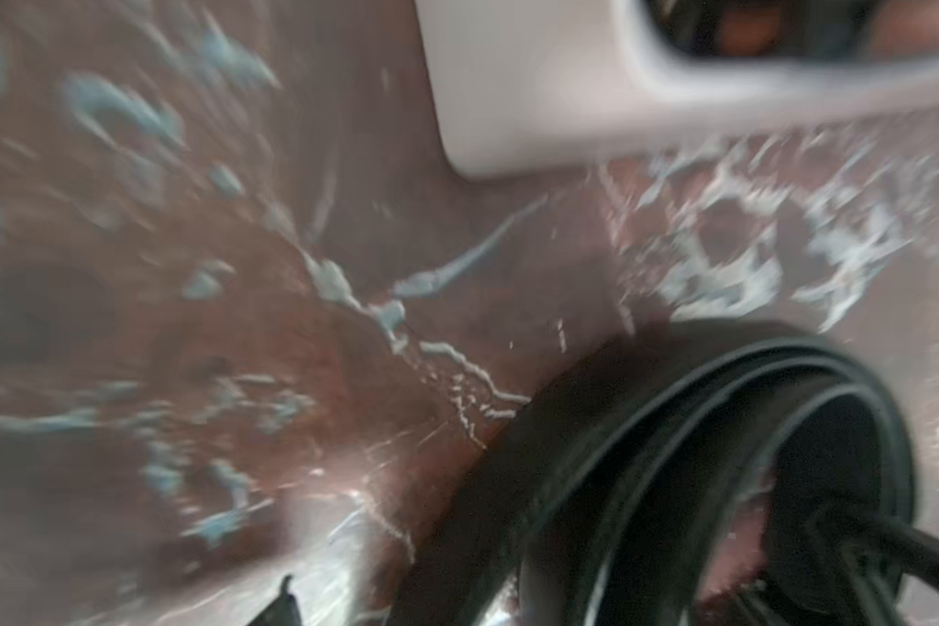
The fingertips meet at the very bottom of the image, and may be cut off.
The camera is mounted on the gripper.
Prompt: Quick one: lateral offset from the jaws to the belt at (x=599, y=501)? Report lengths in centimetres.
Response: Should be 2.0 centimetres to the right.

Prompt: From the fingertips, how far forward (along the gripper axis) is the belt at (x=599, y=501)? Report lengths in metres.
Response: That'd be 0.019 metres.

